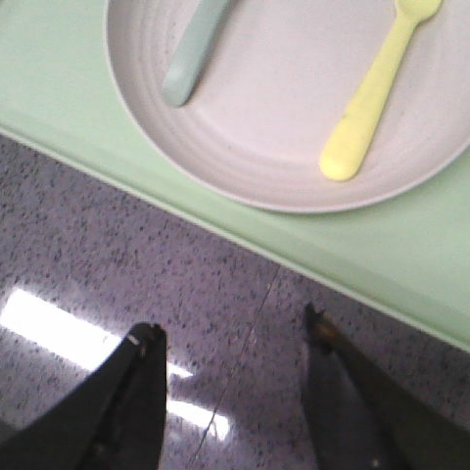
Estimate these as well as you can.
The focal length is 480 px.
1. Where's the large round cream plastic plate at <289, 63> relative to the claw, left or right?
right
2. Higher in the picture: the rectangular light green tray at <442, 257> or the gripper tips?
the rectangular light green tray at <442, 257>
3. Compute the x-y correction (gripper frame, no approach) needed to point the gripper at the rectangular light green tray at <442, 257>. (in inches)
right: 4.5 in; down: 1.5 in
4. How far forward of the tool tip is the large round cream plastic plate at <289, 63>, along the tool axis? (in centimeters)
21.1 cm
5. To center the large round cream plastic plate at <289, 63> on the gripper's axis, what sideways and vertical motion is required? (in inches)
right: 1.4 in; up: 2.3 in
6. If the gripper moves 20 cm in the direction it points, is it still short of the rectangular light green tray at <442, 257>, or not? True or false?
false
